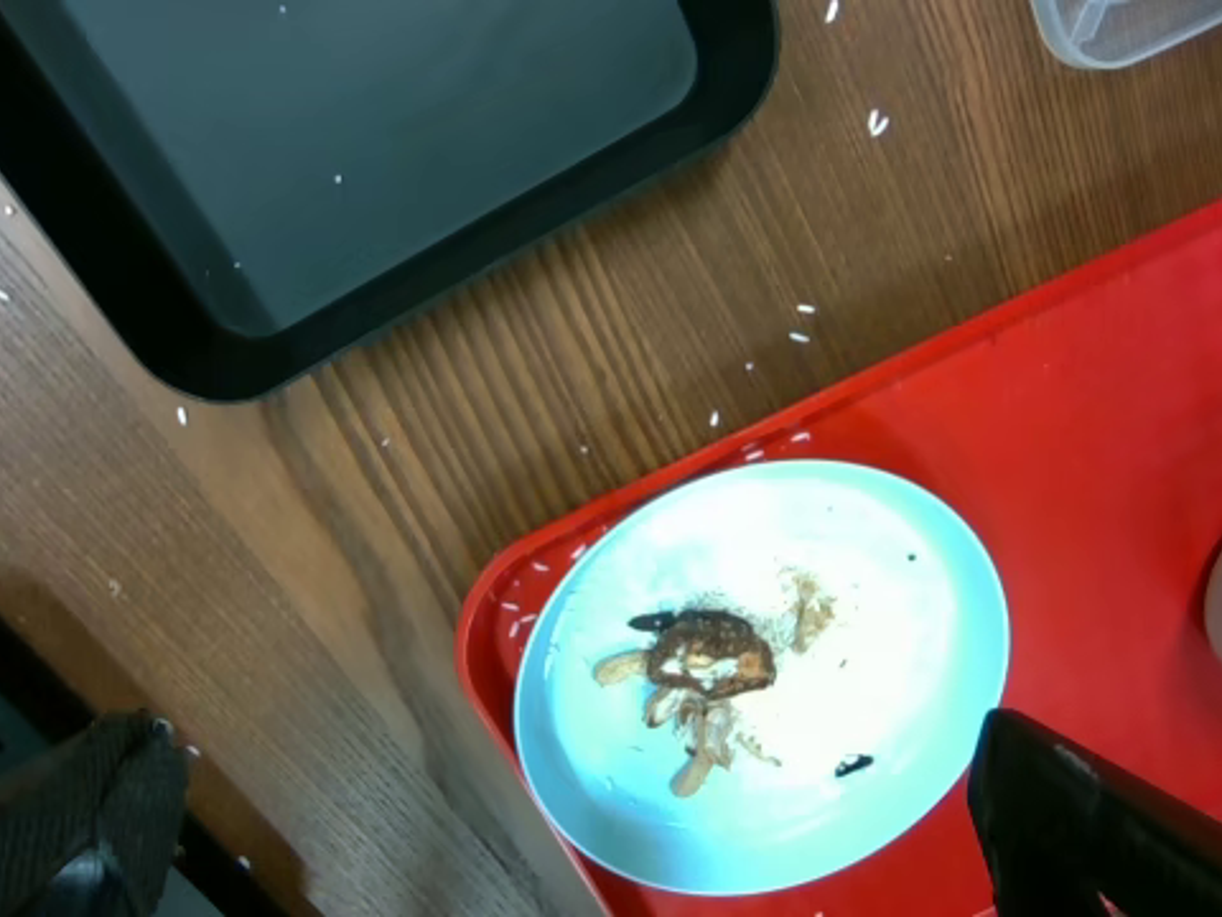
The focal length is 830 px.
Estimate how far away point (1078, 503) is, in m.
0.313
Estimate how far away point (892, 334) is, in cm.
28.3
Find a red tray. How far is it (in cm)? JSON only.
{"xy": [1167, 383], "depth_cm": 30.1}
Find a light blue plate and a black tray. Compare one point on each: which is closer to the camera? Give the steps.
Light blue plate: at (770, 829), depth: about 33.7 cm
Black tray: at (227, 327), depth: about 25.1 cm
Depths: 25.1 < 33.7
Closer to the camera: black tray
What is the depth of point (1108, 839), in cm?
7.1
